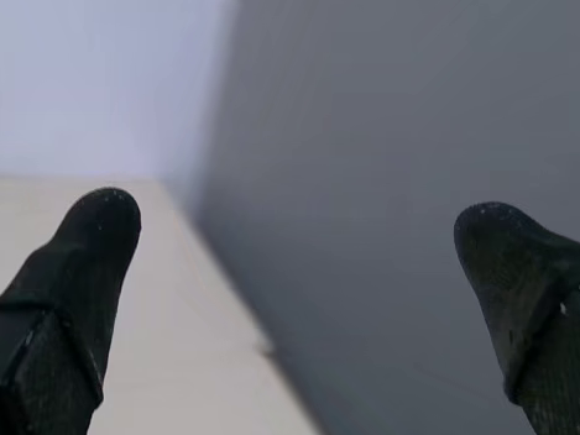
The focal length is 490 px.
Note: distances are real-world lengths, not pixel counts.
Question: how far the spot at pixel (98, 220) from the spot at pixel (87, 197)
Answer: 1.1 centimeters

Question: which of the spot at pixel (397, 147) and the spot at pixel (82, 330) does the camera see from farther away
Answer: the spot at pixel (397, 147)

Question: What depth does the camera see the spot at pixel (427, 119) at?
Answer: 39.4 centimeters

Question: Which is closest to the camera between the spot at pixel (481, 228) and the spot at pixel (393, 105)?
Answer: the spot at pixel (481, 228)

